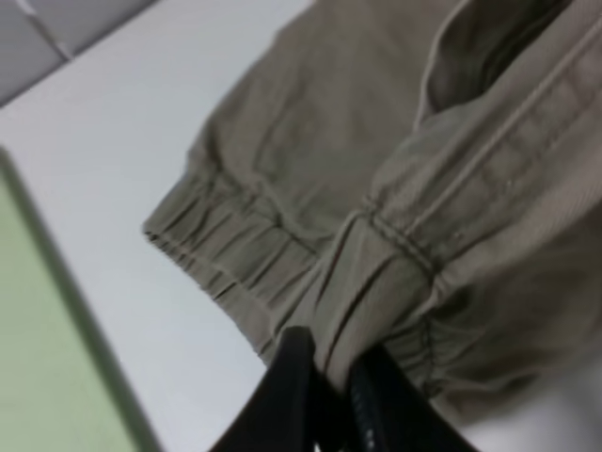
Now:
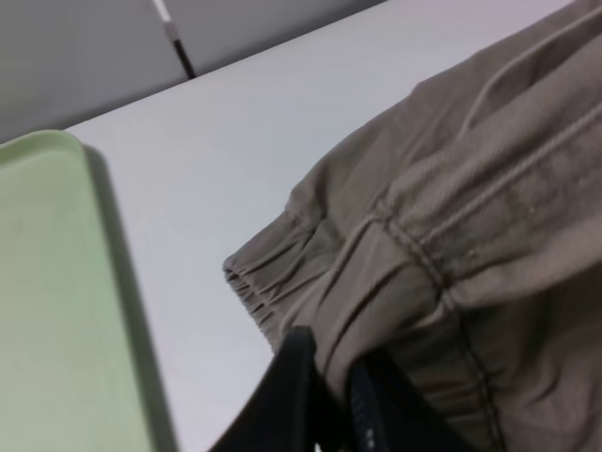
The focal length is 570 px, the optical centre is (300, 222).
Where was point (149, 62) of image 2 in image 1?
[22, 55]
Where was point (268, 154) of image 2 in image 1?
[147, 120]
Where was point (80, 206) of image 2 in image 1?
out of view
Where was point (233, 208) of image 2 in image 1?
[125, 174]
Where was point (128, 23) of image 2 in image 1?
out of view
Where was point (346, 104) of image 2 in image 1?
[208, 60]
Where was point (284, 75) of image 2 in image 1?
[149, 43]
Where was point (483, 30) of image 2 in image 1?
out of view
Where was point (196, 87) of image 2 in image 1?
[71, 69]
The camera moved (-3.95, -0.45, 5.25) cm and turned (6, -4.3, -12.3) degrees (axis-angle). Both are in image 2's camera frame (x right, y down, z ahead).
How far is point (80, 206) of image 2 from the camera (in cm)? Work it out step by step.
Same point in image 1: out of view, so can't triangulate
Depth ≈ 32.9 cm
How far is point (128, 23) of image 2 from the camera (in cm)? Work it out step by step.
Same point in image 1: out of view, so can't triangulate
Depth ≈ 35.4 cm
